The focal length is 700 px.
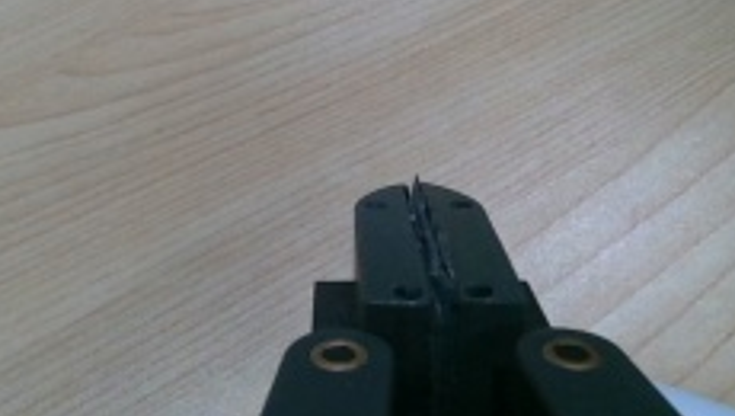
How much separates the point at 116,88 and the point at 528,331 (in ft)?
0.42

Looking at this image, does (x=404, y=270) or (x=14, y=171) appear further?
(x=14, y=171)

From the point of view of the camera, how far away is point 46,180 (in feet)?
0.52

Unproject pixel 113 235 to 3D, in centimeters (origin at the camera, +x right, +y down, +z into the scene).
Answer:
(-5.6, 0.6, 15.1)

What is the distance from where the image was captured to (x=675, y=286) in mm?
146

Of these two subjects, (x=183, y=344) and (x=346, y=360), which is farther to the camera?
(x=183, y=344)

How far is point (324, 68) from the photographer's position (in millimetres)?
172

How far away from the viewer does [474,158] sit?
160 millimetres

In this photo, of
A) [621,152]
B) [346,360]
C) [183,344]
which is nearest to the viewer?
[346,360]

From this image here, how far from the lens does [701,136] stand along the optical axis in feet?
0.54

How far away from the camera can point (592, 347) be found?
7.4 cm

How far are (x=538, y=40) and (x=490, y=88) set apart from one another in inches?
0.79

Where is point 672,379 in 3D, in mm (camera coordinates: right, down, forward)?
(59, 33, 137)

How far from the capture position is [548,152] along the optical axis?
0.16 metres

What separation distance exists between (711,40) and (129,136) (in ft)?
0.48

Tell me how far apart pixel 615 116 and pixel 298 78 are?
0.08 meters

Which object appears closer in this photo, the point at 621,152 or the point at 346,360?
the point at 346,360

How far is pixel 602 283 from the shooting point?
146mm

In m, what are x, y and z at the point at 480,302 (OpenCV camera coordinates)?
(0.013, 0.011, 0.079)

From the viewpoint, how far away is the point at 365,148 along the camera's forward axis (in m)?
0.16

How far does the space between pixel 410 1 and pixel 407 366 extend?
126 millimetres

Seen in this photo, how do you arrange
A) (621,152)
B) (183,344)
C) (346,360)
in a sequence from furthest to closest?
(621,152) > (183,344) > (346,360)

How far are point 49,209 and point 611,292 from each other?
0.12 m
